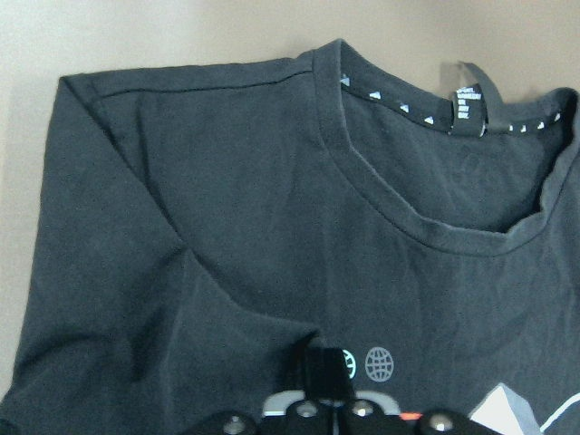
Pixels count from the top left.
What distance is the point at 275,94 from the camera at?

About 24.7 cm from the camera.

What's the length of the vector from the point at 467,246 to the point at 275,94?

They're about 14.9 cm apart.

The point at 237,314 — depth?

Somewhere near 19.4 cm.

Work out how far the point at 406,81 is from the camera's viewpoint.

The depth is 30.3 cm.

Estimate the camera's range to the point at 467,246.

Depth: 26.2 cm.

